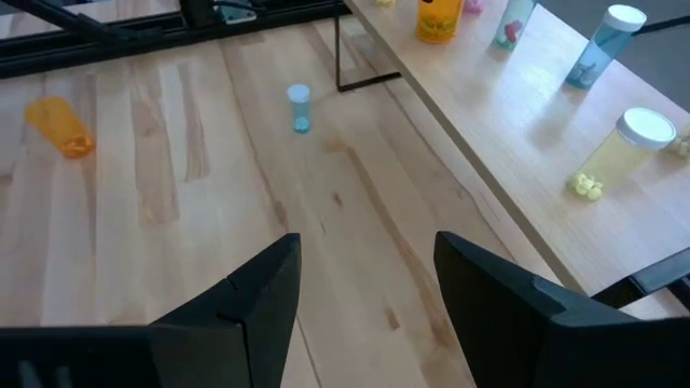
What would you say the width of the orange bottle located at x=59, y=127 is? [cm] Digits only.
4.4
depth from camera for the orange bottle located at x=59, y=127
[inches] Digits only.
15.9
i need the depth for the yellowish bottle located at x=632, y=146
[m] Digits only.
0.193
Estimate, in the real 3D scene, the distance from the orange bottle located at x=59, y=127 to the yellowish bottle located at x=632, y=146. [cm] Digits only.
53.8
